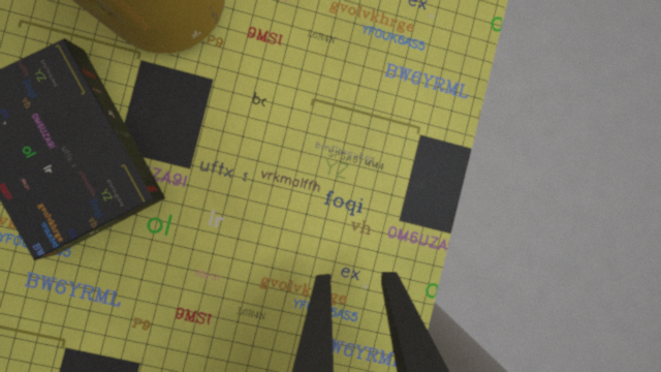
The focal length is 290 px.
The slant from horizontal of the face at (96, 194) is 0 degrees.
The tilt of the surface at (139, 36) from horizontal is 90 degrees.
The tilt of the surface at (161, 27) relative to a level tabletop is 90 degrees.
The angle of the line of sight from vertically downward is 3 degrees.
